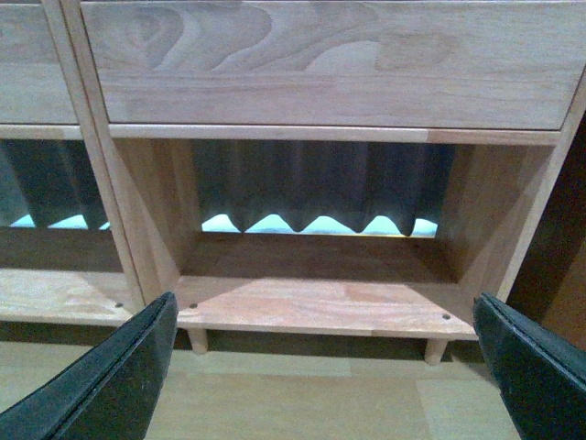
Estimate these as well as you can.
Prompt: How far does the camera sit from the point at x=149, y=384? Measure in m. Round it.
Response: approximately 0.09 meters

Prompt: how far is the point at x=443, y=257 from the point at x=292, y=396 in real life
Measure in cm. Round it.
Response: approximately 43 centimeters

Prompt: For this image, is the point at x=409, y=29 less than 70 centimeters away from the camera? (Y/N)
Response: Y

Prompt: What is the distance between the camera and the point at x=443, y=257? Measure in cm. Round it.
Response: approximately 79 centimeters

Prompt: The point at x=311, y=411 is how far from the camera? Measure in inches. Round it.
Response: approximately 25 inches

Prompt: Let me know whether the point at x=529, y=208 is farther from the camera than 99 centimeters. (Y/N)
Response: N

